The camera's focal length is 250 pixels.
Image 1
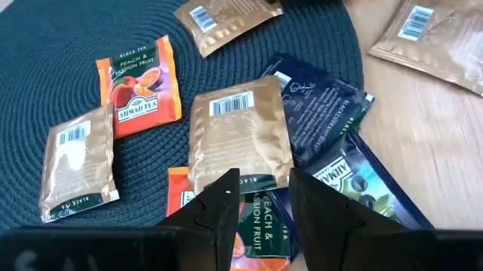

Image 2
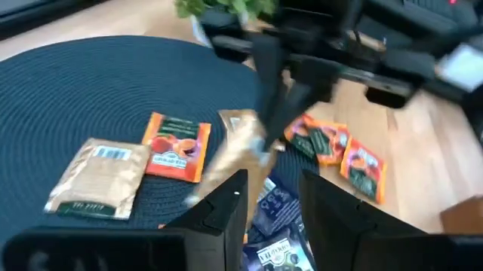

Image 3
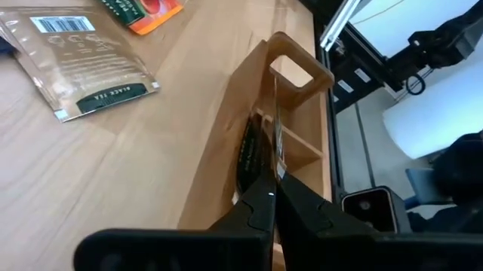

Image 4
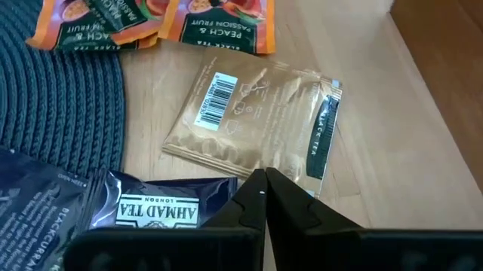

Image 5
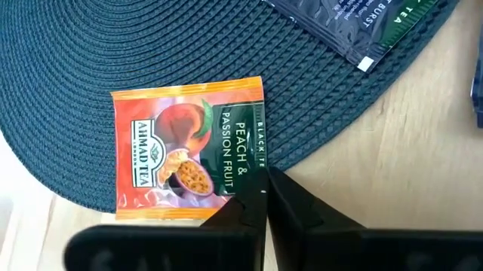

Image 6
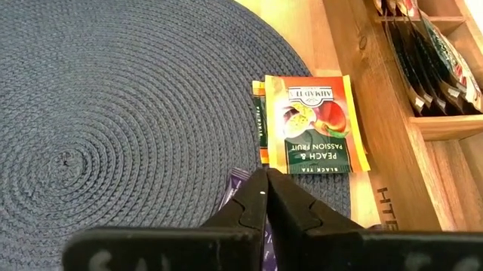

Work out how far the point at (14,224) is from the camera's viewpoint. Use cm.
The camera depth at the point at (14,224) is 14.6 cm.
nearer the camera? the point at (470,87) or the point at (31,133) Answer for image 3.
Looking at the point at (470,87) and the point at (31,133), the camera sits closer to the point at (31,133).
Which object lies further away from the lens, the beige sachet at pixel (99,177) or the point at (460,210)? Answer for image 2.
Comparing the point at (460,210) and the beige sachet at pixel (99,177), the more distant object is the point at (460,210).
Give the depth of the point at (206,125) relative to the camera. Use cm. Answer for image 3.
The point at (206,125) is at a depth of 19.0 cm.
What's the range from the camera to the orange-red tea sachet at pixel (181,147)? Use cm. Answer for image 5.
The distance from the camera to the orange-red tea sachet at pixel (181,147) comes out to 11.3 cm.
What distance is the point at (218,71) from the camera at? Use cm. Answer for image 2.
The picture puts the point at (218,71) at a depth of 37.8 cm.
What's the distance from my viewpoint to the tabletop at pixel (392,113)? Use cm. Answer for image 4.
The distance between the lens and the tabletop at pixel (392,113) is 11.9 cm.
